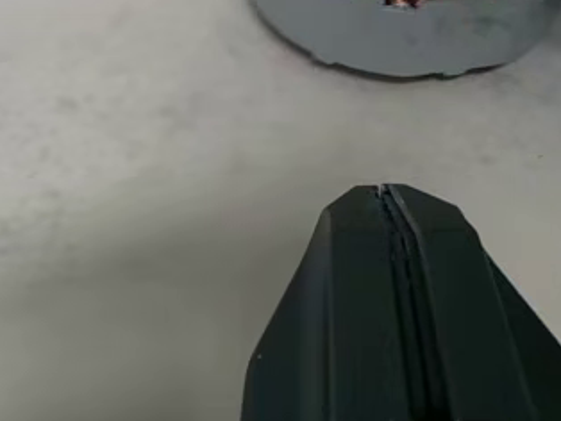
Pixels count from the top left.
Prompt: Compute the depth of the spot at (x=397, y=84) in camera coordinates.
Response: 18.2 cm

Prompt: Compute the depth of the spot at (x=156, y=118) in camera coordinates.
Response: 17.4 cm

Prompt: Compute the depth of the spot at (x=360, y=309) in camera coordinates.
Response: 6.8 cm

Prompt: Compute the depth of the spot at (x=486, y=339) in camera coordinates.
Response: 6.5 cm

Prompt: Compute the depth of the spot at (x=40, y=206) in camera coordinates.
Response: 15.8 cm

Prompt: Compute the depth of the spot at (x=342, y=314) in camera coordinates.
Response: 6.8 cm

